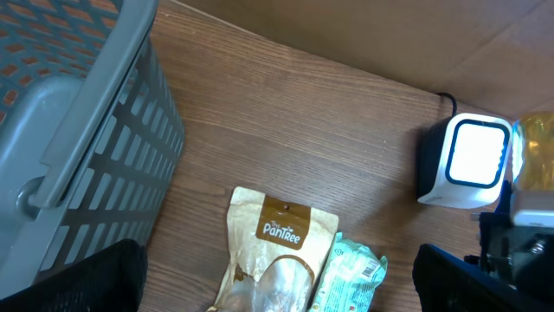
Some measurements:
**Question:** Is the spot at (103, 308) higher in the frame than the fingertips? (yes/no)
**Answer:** no

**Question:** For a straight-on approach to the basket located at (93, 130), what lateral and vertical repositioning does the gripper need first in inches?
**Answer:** 3 left, 1 up

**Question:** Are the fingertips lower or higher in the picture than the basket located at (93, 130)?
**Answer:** lower

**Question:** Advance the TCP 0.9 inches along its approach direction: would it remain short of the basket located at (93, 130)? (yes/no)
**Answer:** yes

